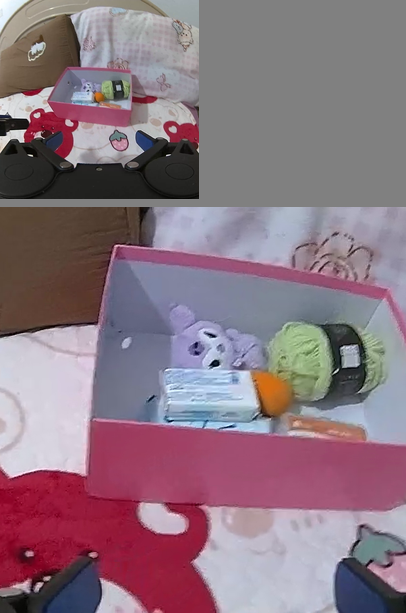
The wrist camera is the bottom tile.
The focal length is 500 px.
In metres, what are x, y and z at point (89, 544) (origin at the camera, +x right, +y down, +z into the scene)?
(-0.089, 0.104, 0.377)

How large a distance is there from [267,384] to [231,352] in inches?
2.04

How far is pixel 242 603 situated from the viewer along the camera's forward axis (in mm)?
374

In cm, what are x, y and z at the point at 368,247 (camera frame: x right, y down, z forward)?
(17.7, -17.8, 50.5)

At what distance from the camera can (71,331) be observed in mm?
515

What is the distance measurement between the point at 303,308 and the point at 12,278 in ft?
0.967

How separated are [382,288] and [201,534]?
31.1cm

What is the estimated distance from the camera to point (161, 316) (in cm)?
51.8

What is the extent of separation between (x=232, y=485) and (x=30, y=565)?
17.2 cm

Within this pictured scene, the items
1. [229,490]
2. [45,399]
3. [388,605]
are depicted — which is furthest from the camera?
[45,399]

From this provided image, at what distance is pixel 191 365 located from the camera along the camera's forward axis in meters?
0.480

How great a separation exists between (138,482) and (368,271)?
336mm

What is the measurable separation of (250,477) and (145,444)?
0.304 feet

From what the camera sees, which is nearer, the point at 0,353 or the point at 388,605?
the point at 388,605

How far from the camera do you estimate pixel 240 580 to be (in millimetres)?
386

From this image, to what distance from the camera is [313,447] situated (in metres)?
0.360

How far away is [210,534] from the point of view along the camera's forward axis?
409 mm

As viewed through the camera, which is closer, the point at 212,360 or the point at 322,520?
the point at 322,520

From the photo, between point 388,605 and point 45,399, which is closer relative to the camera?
point 388,605

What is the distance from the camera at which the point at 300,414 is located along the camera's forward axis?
0.466 meters

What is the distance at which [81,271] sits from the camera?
1.572 ft

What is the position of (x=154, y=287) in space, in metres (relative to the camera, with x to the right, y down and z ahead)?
(-0.048, -0.121, 0.488)

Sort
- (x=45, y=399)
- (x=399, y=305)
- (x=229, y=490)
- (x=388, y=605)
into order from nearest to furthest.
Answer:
(x=388, y=605) → (x=229, y=490) → (x=45, y=399) → (x=399, y=305)
